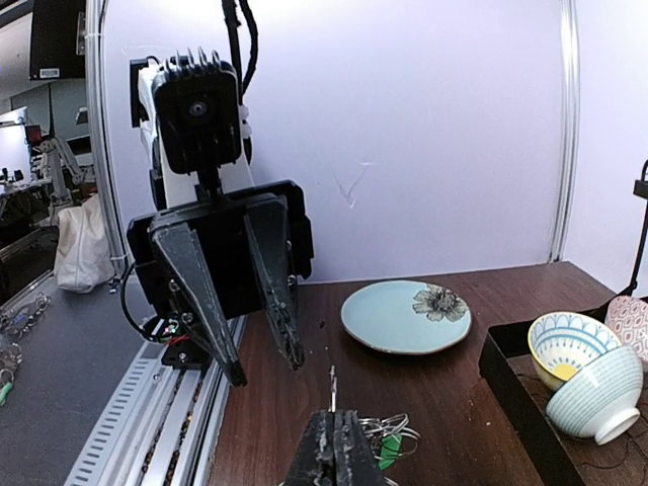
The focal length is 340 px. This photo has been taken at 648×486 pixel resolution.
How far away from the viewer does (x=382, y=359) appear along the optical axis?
1.397 ft

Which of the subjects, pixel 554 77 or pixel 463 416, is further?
pixel 554 77

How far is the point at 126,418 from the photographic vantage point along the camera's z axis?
313 mm

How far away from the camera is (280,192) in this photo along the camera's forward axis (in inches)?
7.67

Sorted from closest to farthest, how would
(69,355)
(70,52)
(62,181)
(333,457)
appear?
(333,457)
(69,355)
(70,52)
(62,181)

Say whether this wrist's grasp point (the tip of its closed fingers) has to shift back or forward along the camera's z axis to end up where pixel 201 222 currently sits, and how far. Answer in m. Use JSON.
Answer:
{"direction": "forward", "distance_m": 0.070}

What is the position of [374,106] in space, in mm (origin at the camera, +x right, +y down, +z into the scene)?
(86, -252, 613)

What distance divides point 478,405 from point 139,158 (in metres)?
0.71

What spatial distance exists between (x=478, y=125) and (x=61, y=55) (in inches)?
37.17

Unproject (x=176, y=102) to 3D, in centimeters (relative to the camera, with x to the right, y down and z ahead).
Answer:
(-6.1, -5.5, 12.1)

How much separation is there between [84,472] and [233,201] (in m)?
0.33

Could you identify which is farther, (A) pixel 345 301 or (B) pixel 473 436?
(A) pixel 345 301

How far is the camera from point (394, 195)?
2.201 feet

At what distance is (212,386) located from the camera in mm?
383

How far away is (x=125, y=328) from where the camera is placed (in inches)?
19.15

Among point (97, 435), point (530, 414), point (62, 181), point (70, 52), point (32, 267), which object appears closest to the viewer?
point (530, 414)

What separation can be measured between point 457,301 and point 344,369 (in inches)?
8.57

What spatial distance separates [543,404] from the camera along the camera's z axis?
303 mm

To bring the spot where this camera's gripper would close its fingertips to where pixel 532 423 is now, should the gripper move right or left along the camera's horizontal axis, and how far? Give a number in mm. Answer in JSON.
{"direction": "right", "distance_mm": 182}

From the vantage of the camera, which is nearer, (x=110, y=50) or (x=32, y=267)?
(x=110, y=50)

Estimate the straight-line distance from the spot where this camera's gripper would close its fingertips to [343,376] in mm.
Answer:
329

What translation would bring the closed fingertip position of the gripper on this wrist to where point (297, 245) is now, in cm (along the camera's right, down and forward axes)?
(-2.0, -5.1, 11.2)

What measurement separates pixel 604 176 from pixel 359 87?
54.0 cm

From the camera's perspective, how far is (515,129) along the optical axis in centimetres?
63.4

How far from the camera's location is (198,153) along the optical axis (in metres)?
0.14

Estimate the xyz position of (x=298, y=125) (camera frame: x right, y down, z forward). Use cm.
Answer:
(-5.7, -21.6, 62.0)

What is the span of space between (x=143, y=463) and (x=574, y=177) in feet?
3.03
